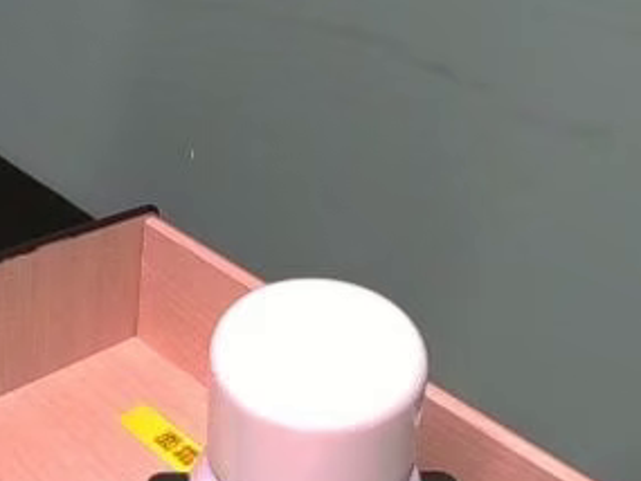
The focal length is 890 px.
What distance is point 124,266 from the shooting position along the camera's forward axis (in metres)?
0.325

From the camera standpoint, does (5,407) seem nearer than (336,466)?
No

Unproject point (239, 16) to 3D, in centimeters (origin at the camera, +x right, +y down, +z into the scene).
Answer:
(-4.4, -12.0, 47.0)

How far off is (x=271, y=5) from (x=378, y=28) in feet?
0.224

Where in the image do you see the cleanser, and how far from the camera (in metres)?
(313,412), 0.123 metres

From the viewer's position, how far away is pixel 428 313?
446 mm

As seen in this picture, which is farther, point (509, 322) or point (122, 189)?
point (122, 189)

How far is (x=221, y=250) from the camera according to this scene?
1.753 feet

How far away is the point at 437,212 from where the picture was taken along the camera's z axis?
42.4cm

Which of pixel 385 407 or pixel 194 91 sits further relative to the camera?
pixel 194 91

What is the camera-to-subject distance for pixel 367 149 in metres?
0.440

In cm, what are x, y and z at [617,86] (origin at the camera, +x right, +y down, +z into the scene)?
(11.5, -6.0, 35.2)

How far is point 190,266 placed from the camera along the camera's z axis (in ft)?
1.026

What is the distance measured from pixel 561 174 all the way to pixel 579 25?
6.2 cm

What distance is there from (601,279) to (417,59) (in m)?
0.126

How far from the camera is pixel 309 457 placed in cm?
12.5

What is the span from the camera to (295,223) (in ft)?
1.601

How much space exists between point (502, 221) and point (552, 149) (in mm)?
42
